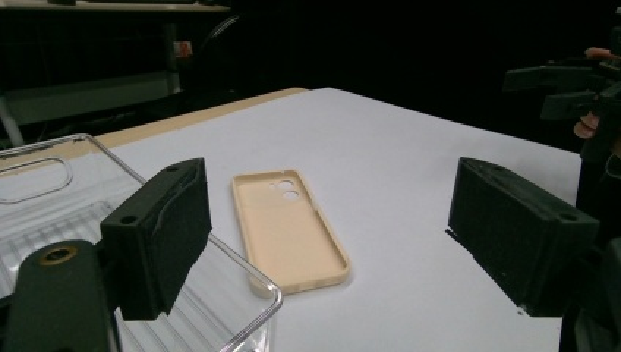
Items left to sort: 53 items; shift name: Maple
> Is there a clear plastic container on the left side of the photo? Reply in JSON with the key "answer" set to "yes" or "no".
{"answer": "yes"}
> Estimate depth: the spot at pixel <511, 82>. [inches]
14.9
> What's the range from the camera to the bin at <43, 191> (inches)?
11.2
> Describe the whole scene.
A beige phone case lies on a white tabletop, with a clear plastic container to its left. Dark gripper jaws reach in from both sides of the view. The background is mostly dark, with part of another dark gripper visible at the upper right.
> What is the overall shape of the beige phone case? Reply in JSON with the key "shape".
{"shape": "rounded rectangle"}
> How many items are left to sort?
53 items
